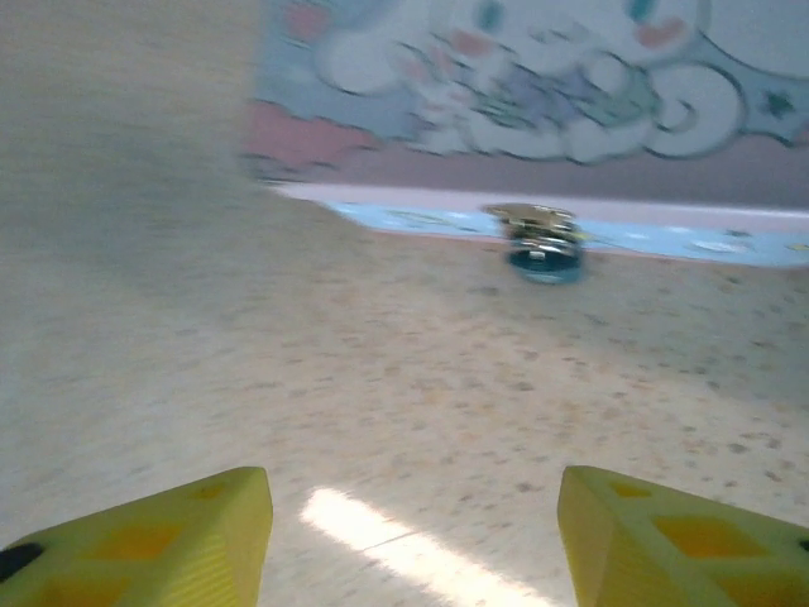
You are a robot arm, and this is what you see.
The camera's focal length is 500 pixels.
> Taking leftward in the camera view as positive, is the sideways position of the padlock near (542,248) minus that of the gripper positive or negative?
Negative
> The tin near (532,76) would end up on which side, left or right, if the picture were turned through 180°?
Left
